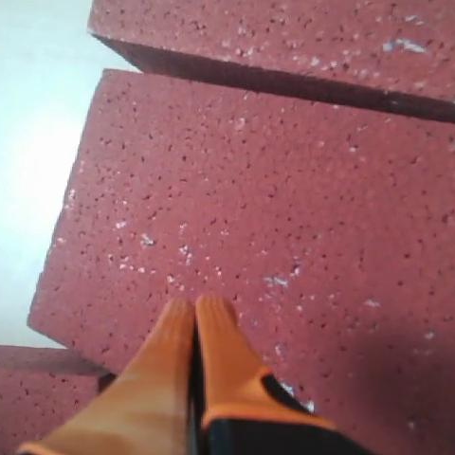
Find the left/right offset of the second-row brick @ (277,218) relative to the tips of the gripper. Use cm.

For the second-row brick @ (277,218): 2.8 cm to the right.

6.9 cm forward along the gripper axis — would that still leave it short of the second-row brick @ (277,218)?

no

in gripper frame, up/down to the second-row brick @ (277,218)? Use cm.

The second-row brick @ (277,218) is 1.1 cm up.

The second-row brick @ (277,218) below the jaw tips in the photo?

No.

